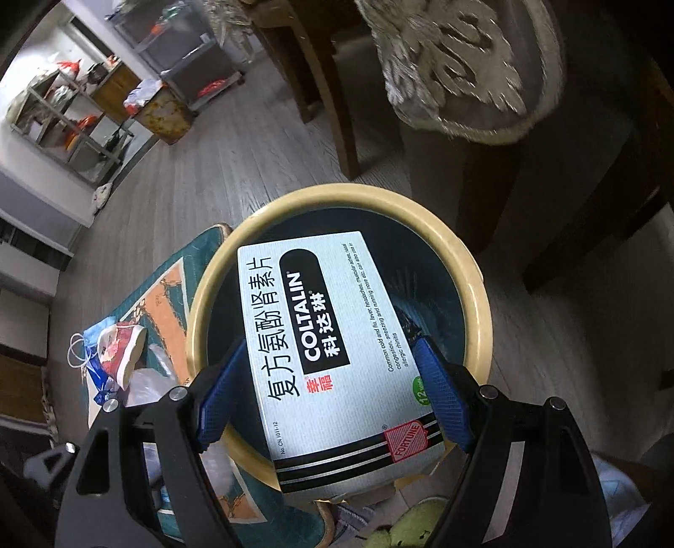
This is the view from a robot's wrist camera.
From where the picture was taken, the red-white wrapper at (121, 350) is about 0.261 m away.
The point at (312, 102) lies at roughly 0.673 m from the camera.
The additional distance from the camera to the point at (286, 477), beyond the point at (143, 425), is 0.021 m.
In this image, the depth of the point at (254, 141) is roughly 0.732 m.
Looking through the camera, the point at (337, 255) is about 0.133 m away.
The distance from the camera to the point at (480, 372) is 0.134 m.
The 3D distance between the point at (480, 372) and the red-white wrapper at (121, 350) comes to 0.411 m.
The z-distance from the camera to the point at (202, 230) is 0.666 m.
